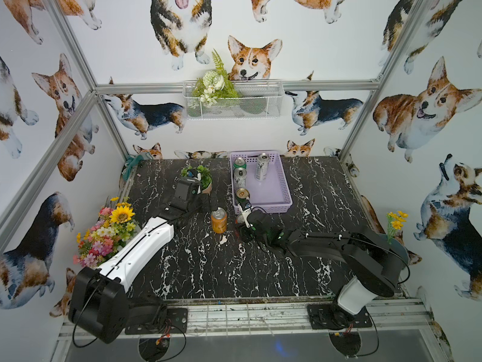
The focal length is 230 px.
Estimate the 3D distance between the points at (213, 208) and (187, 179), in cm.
16.2
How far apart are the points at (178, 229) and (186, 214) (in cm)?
5.2
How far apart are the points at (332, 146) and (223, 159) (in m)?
0.602
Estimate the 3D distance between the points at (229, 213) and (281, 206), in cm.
23.6
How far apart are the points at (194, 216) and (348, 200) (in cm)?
73.0
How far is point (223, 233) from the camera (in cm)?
95.9
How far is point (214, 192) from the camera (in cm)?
76.1
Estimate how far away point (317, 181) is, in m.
1.143
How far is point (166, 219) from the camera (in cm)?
56.2
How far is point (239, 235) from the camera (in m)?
0.821
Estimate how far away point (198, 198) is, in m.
0.741
